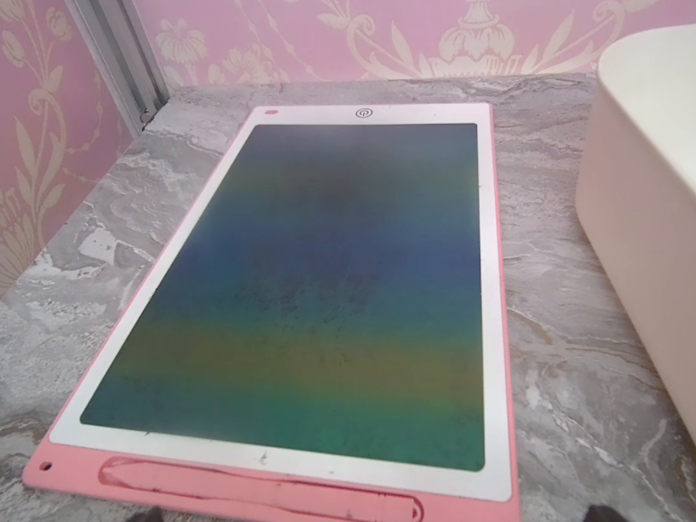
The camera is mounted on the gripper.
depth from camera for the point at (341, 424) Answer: 6.7 inches, roughly.
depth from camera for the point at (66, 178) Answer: 15.2 inches, roughly.
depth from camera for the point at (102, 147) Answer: 16.8 inches, roughly.
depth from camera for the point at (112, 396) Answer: 7.7 inches, roughly.
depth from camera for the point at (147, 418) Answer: 7.3 inches, roughly.
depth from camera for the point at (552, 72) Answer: 15.4 inches, roughly.
